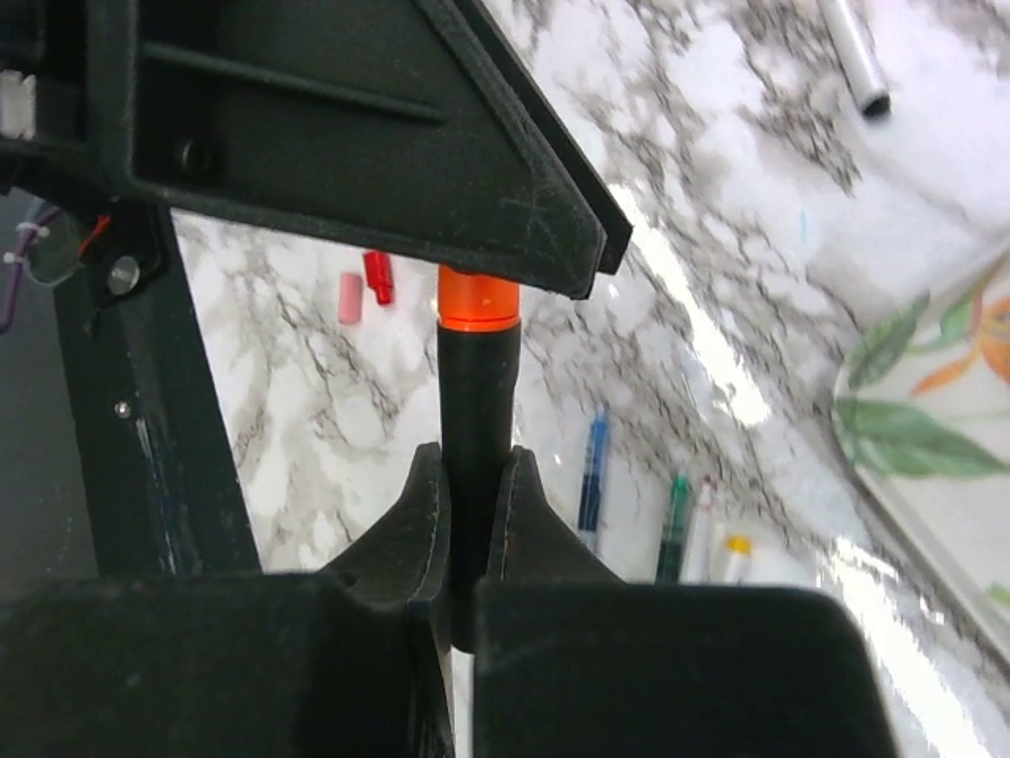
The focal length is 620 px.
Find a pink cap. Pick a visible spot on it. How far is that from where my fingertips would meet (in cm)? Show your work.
Where the fingertips would meet: at (483, 464), depth ~ 14.9 cm
Pink cap: at (352, 285), depth ~ 37.8 cm
Forward = object depth - fingertip depth = 37.8 - 14.9 = 22.9 cm
Right of the fingertips ~ -9.0 cm
Down from the fingertips ~ -7.9 cm
Straight-line distance = sqrt(forward**2 + right**2 + down**2) = sqrt(22.9**2 + (-9.0)**2 + (-7.9)**2) = 25.8 cm
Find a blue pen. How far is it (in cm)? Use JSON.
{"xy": [602, 427], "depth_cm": 30.7}
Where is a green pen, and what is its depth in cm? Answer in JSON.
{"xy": [671, 548], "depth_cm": 28.2}
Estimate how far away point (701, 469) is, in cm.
29.2
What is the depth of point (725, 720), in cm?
2.9
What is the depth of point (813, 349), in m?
0.285
